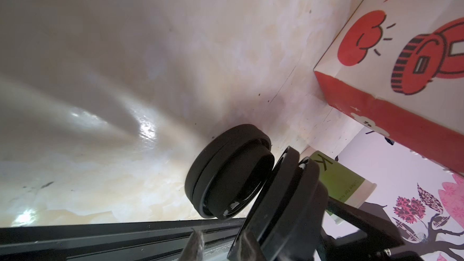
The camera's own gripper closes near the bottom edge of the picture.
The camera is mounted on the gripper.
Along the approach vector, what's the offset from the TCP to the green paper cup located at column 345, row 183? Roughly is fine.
Approximately 16 cm.

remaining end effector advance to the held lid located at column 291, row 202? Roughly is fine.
It's 1 cm.

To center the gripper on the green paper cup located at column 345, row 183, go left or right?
The green paper cup located at column 345, row 183? right.

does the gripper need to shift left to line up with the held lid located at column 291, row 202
no

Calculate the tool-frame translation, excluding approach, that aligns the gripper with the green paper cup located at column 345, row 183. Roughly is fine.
The gripper should go 20 cm to the right and 9 cm down.

